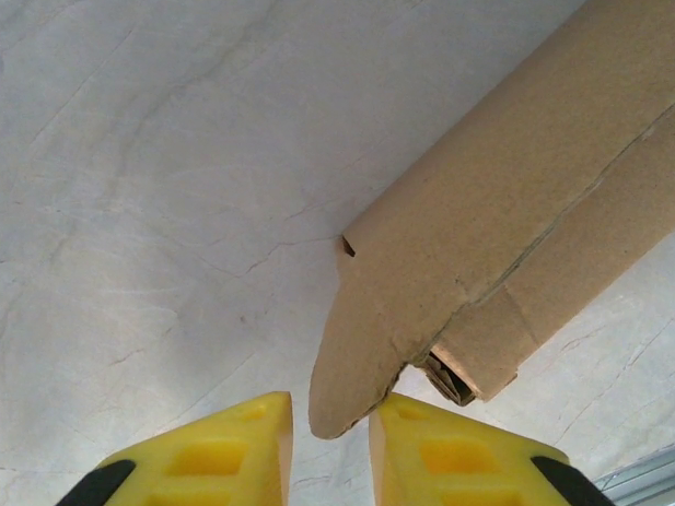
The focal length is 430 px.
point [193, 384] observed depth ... 284 mm
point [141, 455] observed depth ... 64 mm
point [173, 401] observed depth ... 285 mm
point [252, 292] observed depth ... 279 mm
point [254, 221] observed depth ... 276 mm
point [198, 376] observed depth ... 284 mm
